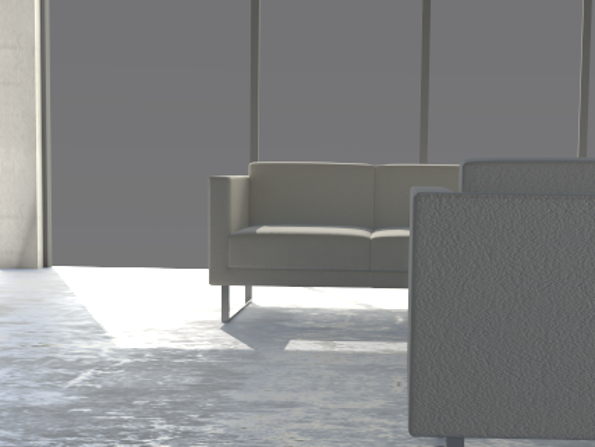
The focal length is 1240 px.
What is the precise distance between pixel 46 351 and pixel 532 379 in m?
2.42

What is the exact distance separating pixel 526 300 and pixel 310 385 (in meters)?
1.53

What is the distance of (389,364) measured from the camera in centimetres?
400

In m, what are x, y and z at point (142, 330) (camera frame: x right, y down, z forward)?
(-0.59, 0.41, 4.78)

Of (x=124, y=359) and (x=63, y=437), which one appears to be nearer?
(x=63, y=437)

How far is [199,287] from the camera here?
6.51 m

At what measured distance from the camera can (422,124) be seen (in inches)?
294

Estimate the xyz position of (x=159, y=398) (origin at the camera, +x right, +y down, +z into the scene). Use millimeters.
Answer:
(-375, 479, 3378)

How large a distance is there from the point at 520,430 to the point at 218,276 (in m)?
2.96

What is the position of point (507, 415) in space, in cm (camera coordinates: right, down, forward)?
(38, 34, 217)

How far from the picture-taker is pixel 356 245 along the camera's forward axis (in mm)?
4978

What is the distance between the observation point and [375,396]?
3.43m

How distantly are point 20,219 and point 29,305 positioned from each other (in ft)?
6.68

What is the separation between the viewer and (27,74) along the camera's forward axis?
7495mm

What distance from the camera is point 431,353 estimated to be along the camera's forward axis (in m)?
2.18

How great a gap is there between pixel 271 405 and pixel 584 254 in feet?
4.41

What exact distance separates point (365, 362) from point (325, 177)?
5.54 feet

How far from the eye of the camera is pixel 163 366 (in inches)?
154

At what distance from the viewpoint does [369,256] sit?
499 cm
